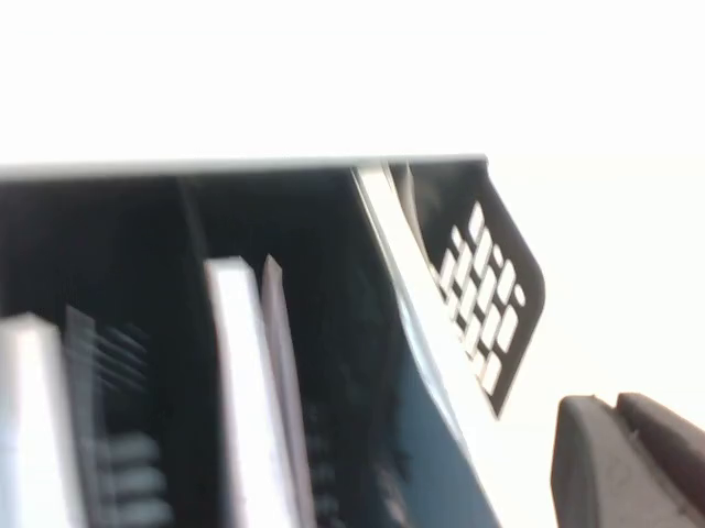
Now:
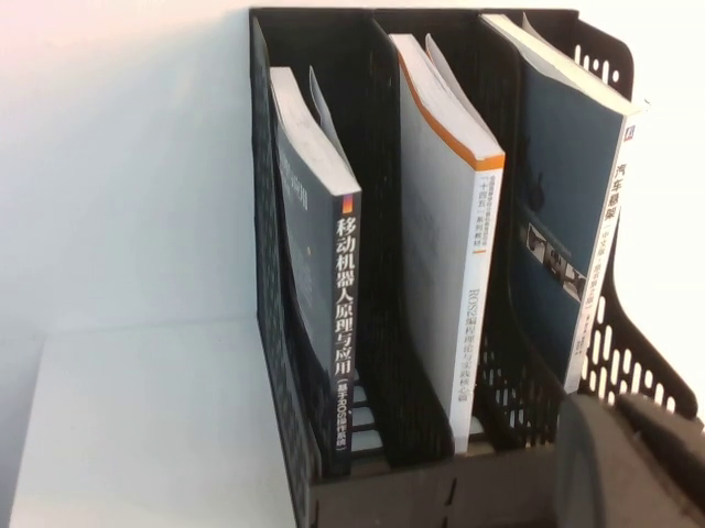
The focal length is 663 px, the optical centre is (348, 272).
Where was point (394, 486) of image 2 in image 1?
out of view
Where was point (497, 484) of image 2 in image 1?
out of view
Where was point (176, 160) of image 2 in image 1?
out of view
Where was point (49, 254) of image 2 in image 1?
out of view
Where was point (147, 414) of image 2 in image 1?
out of view
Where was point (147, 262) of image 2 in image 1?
out of view
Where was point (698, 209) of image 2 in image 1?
[547, 277]
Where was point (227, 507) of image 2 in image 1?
out of view
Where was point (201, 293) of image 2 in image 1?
out of view
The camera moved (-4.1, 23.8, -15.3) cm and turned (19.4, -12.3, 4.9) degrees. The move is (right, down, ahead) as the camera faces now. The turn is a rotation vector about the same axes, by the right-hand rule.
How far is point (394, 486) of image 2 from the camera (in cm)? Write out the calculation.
In image 1: out of view, so can't triangulate
Depth by eye: about 39.5 cm
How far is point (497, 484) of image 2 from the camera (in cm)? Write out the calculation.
In image 1: out of view, so can't triangulate
Depth by eye: about 41.2 cm
